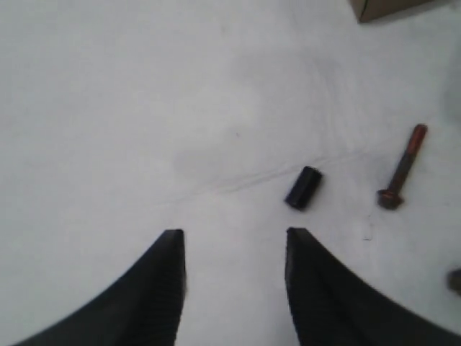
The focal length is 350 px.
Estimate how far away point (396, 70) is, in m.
0.32
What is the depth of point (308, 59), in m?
0.33
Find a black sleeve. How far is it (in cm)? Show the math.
Location: (302, 187)
Edges: (292, 208), (316, 169)
Apparent size = √((316 − 292)² + (208 − 169)²) = 46 px
Actual size ≈ 3.7 cm
Distance = focal length × actual size ÷ apparent size = 350 × 3.7 ÷ 46 = 28.2 cm
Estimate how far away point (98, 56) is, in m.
0.37
